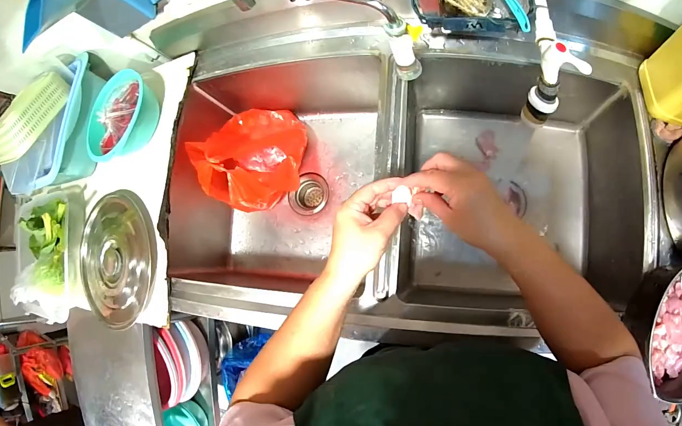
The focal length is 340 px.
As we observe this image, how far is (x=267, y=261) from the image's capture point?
897 mm

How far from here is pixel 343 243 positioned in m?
0.36

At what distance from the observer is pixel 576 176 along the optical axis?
68.5cm

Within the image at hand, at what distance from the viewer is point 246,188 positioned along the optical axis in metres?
0.62

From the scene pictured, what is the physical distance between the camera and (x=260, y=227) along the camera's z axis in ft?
2.96

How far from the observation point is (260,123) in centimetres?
84.4

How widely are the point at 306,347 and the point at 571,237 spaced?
2.220ft

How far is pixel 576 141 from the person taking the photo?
0.69 meters

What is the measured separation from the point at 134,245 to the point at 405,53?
2.132 feet

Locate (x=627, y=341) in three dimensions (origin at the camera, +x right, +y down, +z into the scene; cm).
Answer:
(29.7, 12.2, 23.7)

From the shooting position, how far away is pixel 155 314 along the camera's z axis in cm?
62.2

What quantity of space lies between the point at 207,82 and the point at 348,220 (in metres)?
0.60

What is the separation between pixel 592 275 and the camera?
59.8 centimetres

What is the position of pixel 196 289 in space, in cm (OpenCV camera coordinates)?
(-29.3, 14.4, 62.4)

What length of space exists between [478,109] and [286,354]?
28.61 inches

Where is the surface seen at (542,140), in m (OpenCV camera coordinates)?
(0.491, -0.198, 0.721)
